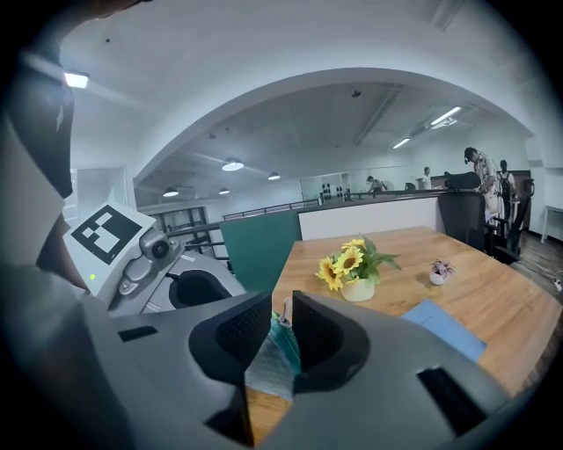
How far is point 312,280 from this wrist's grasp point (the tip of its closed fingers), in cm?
43.8

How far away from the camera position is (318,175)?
457.9 centimetres

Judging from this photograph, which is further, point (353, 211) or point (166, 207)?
point (166, 207)

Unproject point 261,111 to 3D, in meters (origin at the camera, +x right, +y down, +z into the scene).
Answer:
(-0.443, -2.437, 2.299)

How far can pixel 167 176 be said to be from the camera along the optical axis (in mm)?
3152

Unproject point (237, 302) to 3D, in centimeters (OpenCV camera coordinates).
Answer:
(-2.9, 5.1, 7.8)

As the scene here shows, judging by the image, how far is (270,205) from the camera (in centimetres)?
494.0

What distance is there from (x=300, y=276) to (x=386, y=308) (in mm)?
340

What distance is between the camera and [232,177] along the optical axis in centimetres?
447.9

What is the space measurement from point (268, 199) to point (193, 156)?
9.289ft

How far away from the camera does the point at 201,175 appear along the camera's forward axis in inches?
151.83

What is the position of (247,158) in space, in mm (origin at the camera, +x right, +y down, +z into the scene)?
(-1110, -2131, 3898)

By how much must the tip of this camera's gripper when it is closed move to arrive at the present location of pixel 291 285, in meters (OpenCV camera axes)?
(0.042, 0.180, 0.385)

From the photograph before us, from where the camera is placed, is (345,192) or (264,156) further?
(345,192)

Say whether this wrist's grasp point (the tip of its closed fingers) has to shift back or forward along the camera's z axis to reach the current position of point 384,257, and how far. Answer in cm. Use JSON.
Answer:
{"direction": "forward", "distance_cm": 20.5}

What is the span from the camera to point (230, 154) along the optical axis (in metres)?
3.489

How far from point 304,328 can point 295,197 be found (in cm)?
480.9

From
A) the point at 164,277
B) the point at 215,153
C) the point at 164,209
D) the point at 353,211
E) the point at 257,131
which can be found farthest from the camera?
the point at 164,209

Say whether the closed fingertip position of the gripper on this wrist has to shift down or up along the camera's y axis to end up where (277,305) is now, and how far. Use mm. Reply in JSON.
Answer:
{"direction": "down", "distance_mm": 209}

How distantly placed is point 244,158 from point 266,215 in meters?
3.642

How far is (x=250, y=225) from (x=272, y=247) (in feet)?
0.847

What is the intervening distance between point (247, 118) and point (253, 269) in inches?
120.50

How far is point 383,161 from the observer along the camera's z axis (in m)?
3.972

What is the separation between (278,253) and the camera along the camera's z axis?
42.77 inches

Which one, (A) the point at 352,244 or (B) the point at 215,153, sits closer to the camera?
(A) the point at 352,244

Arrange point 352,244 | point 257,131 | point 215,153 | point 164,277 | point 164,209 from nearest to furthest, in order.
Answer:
point 164,277 < point 352,244 < point 257,131 < point 215,153 < point 164,209

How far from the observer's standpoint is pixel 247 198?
16.438 feet
